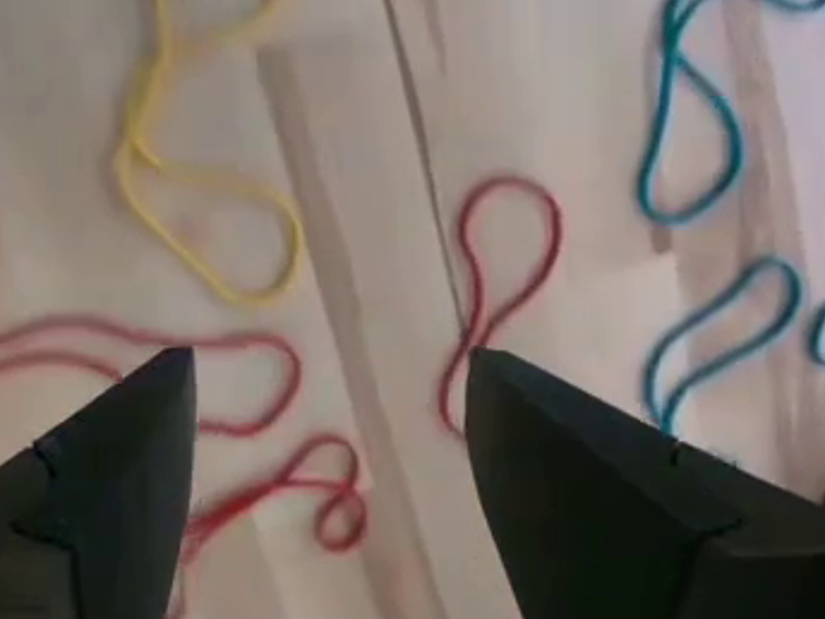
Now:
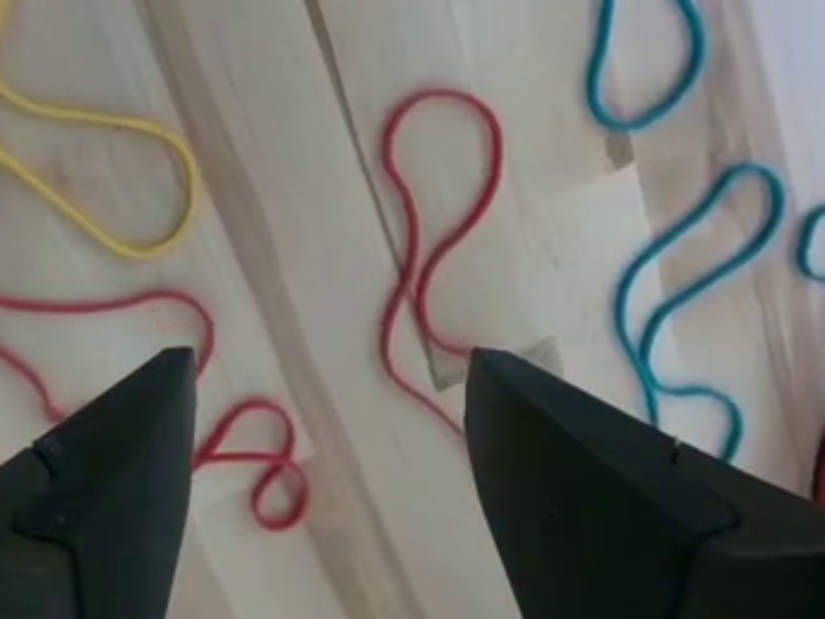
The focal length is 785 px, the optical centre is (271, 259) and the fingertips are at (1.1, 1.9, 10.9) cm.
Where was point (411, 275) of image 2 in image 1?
[473, 336]
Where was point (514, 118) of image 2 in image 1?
[573, 207]
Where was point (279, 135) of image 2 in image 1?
[373, 208]
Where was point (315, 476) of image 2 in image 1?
[372, 505]
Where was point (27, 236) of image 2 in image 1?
[152, 280]
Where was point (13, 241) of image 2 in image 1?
[140, 283]
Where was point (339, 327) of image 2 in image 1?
[406, 377]
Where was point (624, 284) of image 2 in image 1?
[656, 356]
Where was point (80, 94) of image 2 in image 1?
[211, 164]
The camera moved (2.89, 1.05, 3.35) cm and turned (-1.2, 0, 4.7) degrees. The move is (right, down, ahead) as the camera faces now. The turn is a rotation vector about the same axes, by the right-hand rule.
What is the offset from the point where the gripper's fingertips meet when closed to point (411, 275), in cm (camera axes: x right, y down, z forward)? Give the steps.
Match in image 1: (473, 336)
Lens distortion: small
Without the rotation = (473, 336) rotated by (1.2, 0, -4.7) degrees = (478, 303)
Shift in x = 478 - 411 = 67 px
Pixels from centre = 478 - 271 = 207 px
Depth = (focal length · move right - pixels from centre · move ahead) / shift = (785 · 2.89 - 207 · 3.35) / 67 = (2268.65 - 693.45) / 67 = 1575.2 / 67 = 23.5 cm
Right of the camera = (x - centre x) · depth / focal length = (411 - 271) · 23.5 / 785 = 4.2 cm
Down from the camera = (y - centre y) · depth / focal length = (275 - 259) · 23.5 / 785 = 0.5 cm
From the fingertips = (right, down, depth) - fingertips = (4.2, 0.5, 23.5) - (1.1, 1.9, 10.9) = (3.1, -1.4, 12.6) cm
Would closing now pinch that exact spot? no
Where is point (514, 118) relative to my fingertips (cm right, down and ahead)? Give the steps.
Match in image 1: (573, 207)
Lens distortion: small
Without the rotation = (573, 207) rotated by (1.2, 0, -4.7) degrees = (568, 166)
Shift in x = 568 - 514 = 54 px
Pixels from centre = 568 - 271 = 297 px
Depth = (focal length · move right - pixels from centre · move ahead) / shift = (785 · 2.89 - 297 · 3.35) / 54 = (2268.65 - 994.95) / 54 = 1273.7 / 54 = 23.6 cm
Right of the camera = (x - centre x) · depth / focal length = (514 - 271) · 23.6 / 785 = 7.3 cm
Down from the camera = (y - centre y) · depth / focal length = (118 - 259) · 23.6 / 785 = -4.2 cm
From the fingertips = (right, down, depth) - fingertips = (7.3, -4.2, 23.6) - (1.1, 1.9, 10.9) = (6.2, -6.1, 12.7) cm
Would closing now pinch that exact spot? no
